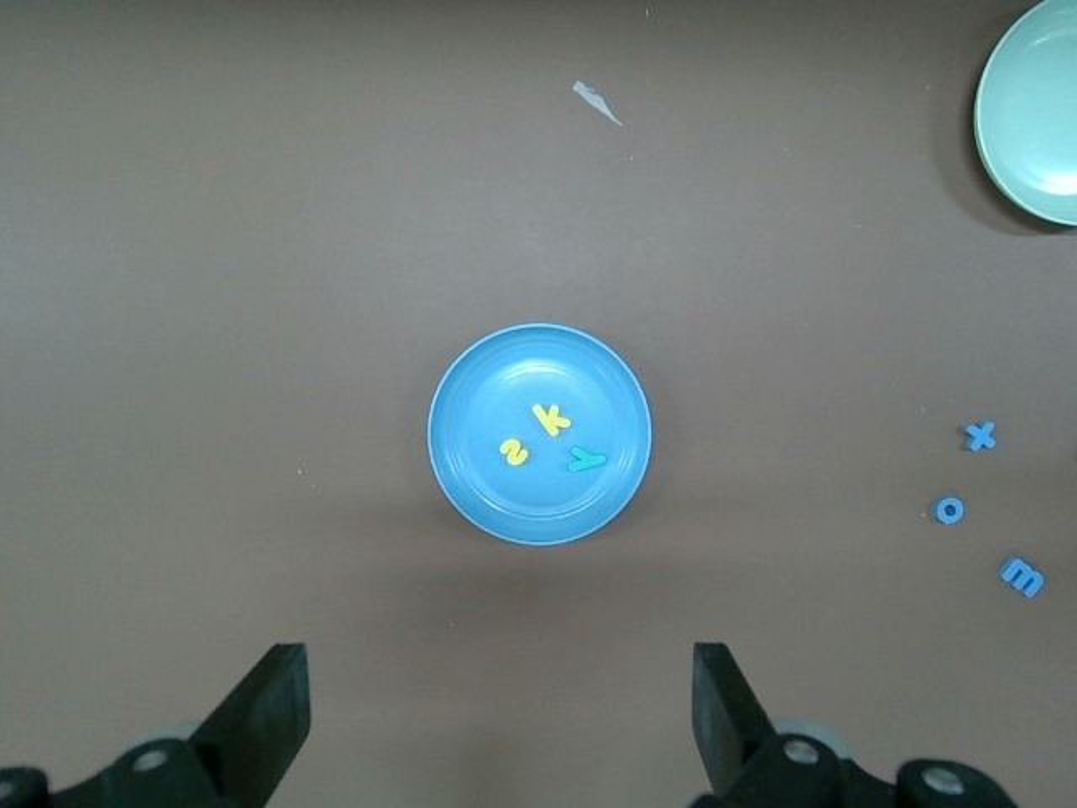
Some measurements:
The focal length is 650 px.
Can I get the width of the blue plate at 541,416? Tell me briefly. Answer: Around 19.6 centimetres across.
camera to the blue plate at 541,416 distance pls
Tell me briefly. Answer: Somewhere near 59.2 centimetres.
